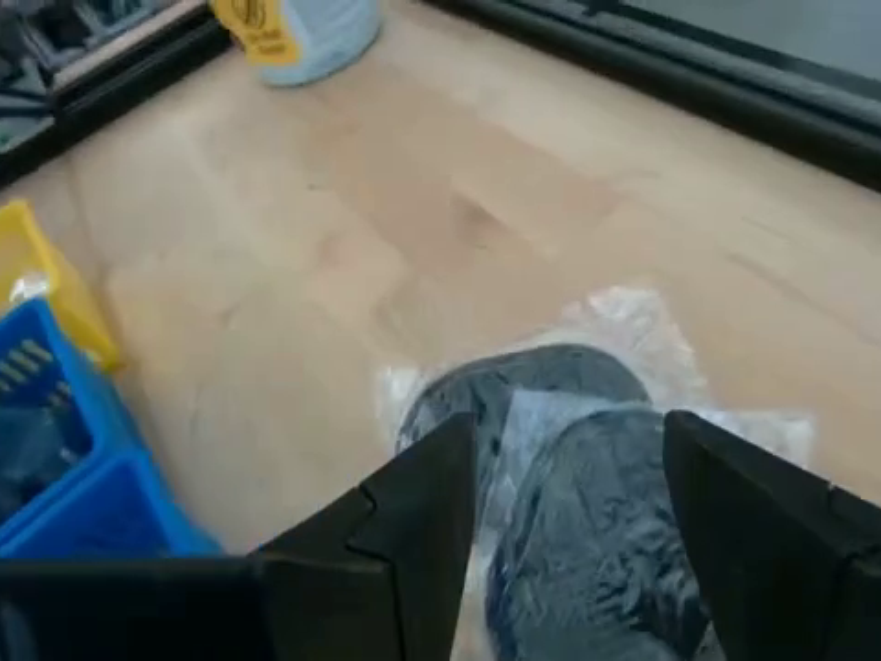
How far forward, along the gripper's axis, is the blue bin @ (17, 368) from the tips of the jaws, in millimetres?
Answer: roughly 143 millimetres
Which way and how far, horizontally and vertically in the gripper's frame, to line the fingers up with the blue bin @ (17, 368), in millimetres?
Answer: left: 231 millimetres; down: 50 millimetres
